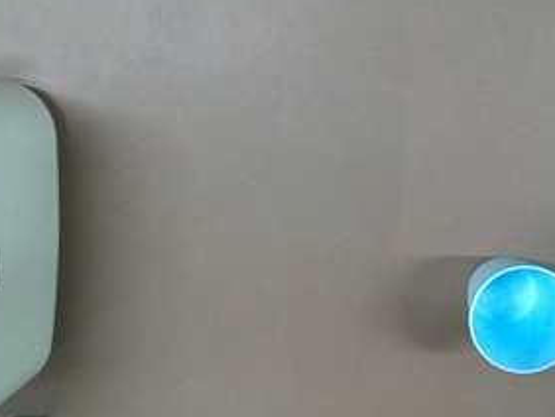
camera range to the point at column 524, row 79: 0.584 meters
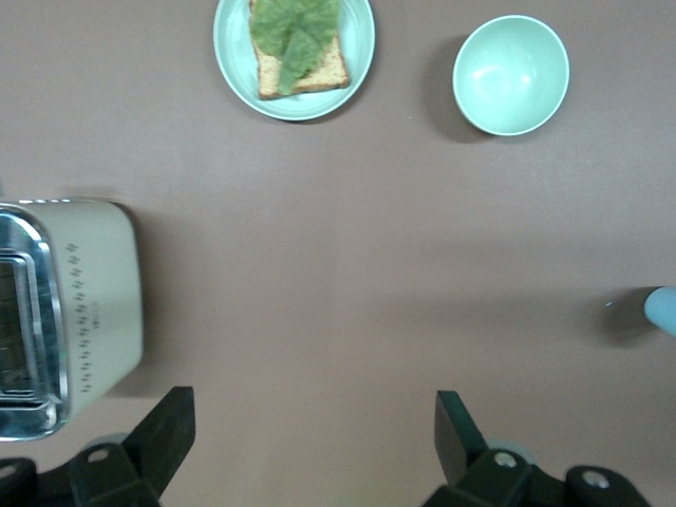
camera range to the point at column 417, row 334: 0.587 meters
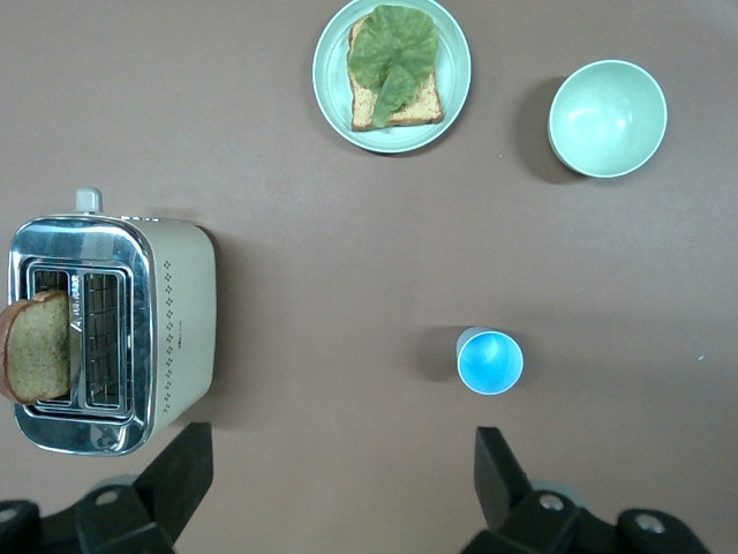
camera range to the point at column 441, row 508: 0.638 meters
